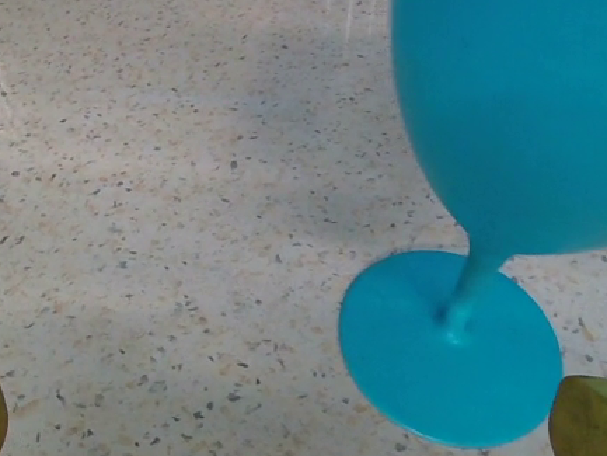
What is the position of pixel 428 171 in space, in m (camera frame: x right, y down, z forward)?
(0.026, -0.012, 0.115)

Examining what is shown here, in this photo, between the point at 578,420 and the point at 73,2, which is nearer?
the point at 578,420

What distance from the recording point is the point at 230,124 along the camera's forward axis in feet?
0.880

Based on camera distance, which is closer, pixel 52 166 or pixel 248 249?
pixel 248 249

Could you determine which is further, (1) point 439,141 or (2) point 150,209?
(2) point 150,209

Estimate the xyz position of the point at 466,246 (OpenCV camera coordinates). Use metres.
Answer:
(0.065, 0.007, 0.223)

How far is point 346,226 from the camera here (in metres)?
0.227

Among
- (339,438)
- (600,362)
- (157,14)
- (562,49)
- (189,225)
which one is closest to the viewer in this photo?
(562,49)

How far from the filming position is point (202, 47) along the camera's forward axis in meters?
0.315

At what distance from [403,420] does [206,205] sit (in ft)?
0.378

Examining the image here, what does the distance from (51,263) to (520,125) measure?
0.182 m

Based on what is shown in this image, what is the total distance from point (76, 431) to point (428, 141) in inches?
5.40

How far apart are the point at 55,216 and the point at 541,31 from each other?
203 mm

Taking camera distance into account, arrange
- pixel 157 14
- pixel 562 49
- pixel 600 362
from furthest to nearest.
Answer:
pixel 157 14, pixel 600 362, pixel 562 49

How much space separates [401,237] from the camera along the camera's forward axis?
0.224m

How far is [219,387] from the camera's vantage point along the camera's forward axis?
0.178 m

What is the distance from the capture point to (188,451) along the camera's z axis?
0.164 m

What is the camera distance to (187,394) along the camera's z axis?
17.6 centimetres

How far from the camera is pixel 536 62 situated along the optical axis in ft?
0.253

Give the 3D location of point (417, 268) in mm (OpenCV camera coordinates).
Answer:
(43, 15, 210)

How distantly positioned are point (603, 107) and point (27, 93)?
0.282 metres

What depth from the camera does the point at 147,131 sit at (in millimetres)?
262

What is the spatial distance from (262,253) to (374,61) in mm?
153
